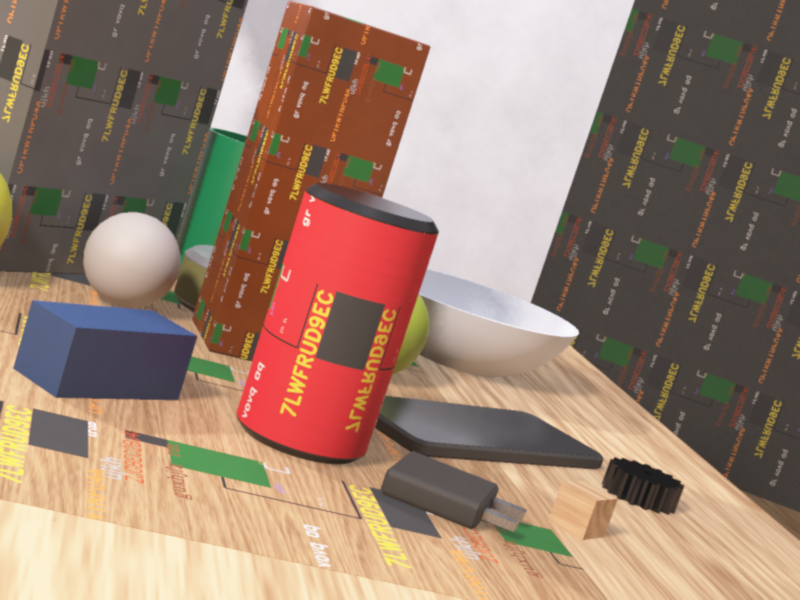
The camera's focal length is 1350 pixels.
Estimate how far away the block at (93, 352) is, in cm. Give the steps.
Actual size ≈ 8.0 cm
Edges: (19, 346), (189, 361)
Apparent size = √((189 − 19)² + (361 − 346)²) = 171 px
Distance = focal length × actual size / apparent size = 1350 × 8.0 / 171 = 63.2 cm
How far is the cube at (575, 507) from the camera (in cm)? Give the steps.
Actual size ≈ 2.8 cm
Edges: (556, 500), (609, 520)
Apparent size = √((609 − 556)² + (520 − 500)²) = 57 px
Distance = focal length × actual size / apparent size = 1350 × 2.8 / 57 = 66.3 cm
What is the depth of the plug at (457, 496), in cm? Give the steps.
Actual size ≈ 6.3 cm
Edges: (389, 469), (517, 520)
Apparent size = √((517 − 389)² + (520 − 469)²) = 138 px
Distance = focal length × actual size / apparent size = 1350 × 6.3 / 138 = 61.6 cm
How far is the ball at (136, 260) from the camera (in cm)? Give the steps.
Actual size ≈ 5.5 cm
Edges: (84, 260), (180, 260)
Apparent size = 180 − 84 = 96 px
Distance = focal length × actual size / apparent size = 1350 × 5.5 / 96 = 77.3 cm
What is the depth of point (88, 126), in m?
0.81
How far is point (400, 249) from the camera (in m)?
0.61
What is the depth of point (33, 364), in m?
0.61
